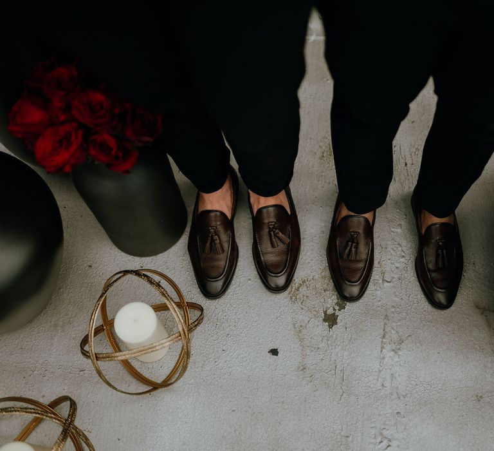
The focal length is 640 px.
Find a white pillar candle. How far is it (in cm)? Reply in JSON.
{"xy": [140, 329], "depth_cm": 119.1}
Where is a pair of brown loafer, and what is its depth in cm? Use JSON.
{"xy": [426, 265], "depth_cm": 138.3}
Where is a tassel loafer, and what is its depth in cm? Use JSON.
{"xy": [213, 246], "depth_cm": 142.1}
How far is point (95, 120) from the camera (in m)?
1.137
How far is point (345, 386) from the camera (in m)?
1.326
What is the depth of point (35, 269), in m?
1.233
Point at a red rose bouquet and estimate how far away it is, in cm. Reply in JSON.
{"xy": [79, 121], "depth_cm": 114.8}
